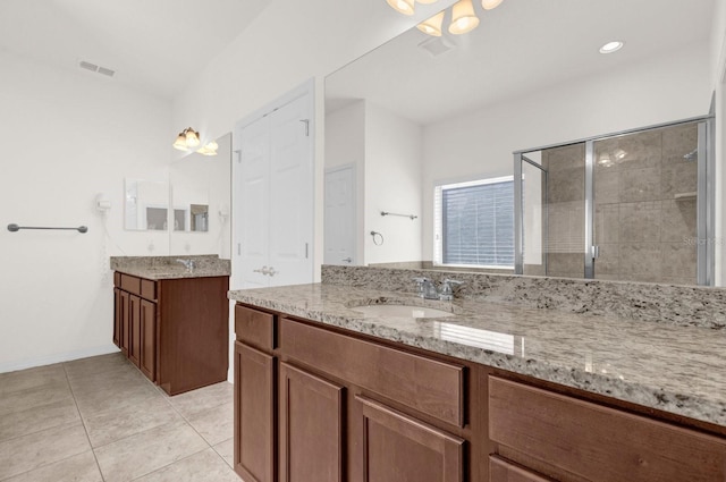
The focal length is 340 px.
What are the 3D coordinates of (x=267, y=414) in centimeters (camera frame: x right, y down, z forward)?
(-37, 67, 131)

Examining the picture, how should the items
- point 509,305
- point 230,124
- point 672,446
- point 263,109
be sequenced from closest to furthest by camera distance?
point 672,446 < point 509,305 < point 263,109 < point 230,124

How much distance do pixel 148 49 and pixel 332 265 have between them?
2664 mm

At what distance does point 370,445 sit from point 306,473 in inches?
14.6

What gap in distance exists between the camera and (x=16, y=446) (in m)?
1.82

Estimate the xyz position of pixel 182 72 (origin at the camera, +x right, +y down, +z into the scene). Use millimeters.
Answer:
(-1761, -1645, 3305)

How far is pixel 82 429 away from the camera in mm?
1991

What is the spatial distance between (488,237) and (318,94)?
1340mm

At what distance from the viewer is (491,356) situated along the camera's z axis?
2.22ft

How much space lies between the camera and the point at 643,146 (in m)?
0.92

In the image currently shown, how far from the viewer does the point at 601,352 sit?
0.66m

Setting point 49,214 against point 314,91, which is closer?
point 314,91

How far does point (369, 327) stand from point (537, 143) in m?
0.83

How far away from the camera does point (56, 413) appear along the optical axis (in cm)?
218

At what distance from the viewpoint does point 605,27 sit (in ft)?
3.32

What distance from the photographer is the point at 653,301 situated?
0.93 metres

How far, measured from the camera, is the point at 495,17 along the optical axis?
4.15ft

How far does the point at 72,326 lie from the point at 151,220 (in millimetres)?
1229

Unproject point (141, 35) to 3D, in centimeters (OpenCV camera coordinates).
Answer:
(-178, -165, 273)

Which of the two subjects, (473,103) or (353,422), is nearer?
(353,422)

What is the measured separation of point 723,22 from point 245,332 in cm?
179

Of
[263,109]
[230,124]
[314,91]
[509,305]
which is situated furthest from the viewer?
[230,124]

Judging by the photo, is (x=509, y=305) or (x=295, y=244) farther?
(x=295, y=244)
